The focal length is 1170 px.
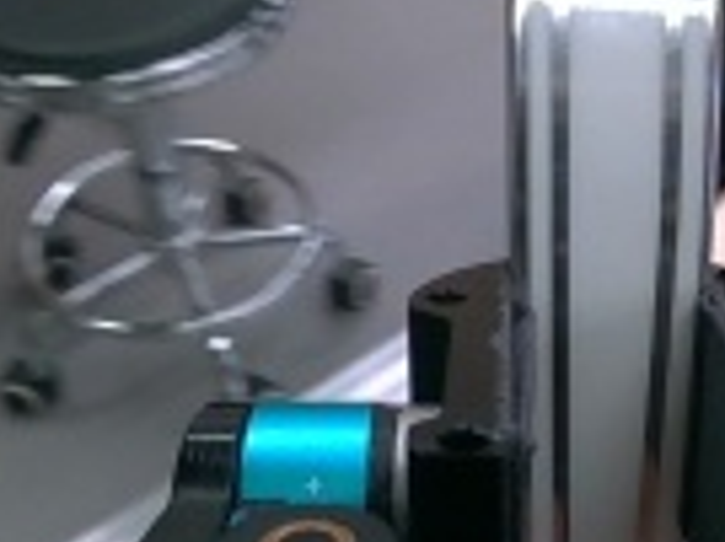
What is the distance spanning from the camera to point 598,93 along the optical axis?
85mm

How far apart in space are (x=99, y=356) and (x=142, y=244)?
0.479 ft

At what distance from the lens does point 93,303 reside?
128.5 cm

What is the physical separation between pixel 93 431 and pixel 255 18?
484mm

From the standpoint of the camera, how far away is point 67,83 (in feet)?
3.242

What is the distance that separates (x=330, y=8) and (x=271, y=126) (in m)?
0.335

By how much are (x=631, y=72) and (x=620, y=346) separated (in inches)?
0.80

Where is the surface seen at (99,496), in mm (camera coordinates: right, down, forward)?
(-261, 228, 1200)

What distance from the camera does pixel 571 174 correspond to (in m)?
0.086

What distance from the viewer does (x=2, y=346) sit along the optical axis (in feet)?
4.479

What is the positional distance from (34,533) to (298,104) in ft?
2.503

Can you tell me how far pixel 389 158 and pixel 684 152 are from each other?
1524 mm

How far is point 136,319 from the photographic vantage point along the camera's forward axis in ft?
4.215

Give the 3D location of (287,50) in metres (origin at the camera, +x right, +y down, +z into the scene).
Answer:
(-0.109, -0.334, 1.811)

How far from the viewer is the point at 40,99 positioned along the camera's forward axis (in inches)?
39.30

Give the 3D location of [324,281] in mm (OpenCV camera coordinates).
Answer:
(-41, 14, 1401)

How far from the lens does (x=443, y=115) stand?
167.0 cm

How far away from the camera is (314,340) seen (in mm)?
1331
